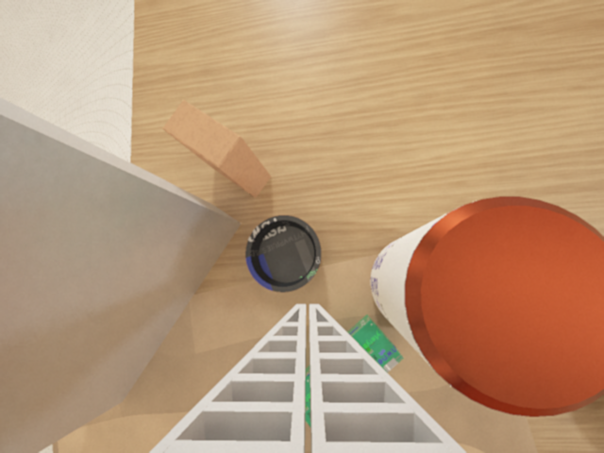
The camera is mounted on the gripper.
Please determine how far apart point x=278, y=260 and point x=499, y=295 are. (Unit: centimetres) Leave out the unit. 15.2
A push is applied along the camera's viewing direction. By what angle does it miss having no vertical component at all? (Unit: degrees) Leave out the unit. 79
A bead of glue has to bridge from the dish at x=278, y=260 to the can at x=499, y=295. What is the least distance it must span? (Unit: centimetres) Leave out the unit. 3.6
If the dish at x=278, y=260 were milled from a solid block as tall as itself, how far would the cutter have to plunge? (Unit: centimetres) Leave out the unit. 1.3
